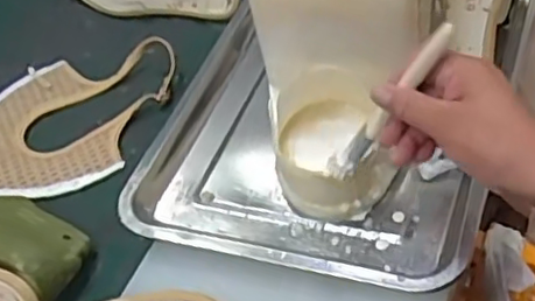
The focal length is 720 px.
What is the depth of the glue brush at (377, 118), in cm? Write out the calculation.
Opposite edges: (452, 25), (330, 176)
Actual size across the view ~ 13.7 cm
Apparent size = sqrt((452 - 330)**2 + (176 - 25)**2) = 194 px
Depth = focal length * actual size / apparent size = 720 * 13.7 / 194 = 50.8 cm
